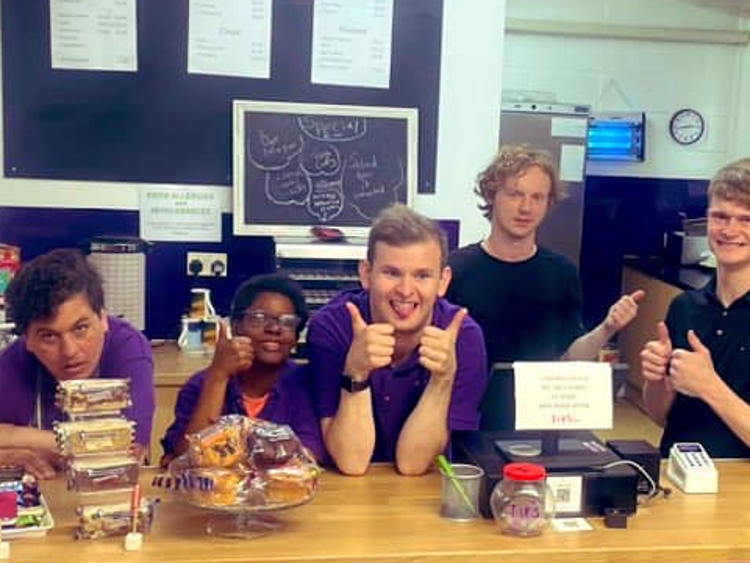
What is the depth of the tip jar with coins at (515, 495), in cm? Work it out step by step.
Opposite edges: (519, 462), (519, 536)
Real span ~ 13.2 cm
Span in the image = 536 - 462 = 74 px
Focal length ~ 1450 px
Depth = focal length * real span / span in the image = 1450 * 13.2 / 74 = 258.6 cm
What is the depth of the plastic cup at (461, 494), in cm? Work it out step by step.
Opposite edges: (461, 463), (461, 520)
Real span ~ 10.6 cm
Span in the image = 520 - 463 = 57 px
Depth = focal length * real span / span in the image = 1450 * 10.6 / 57 = 269.6 cm
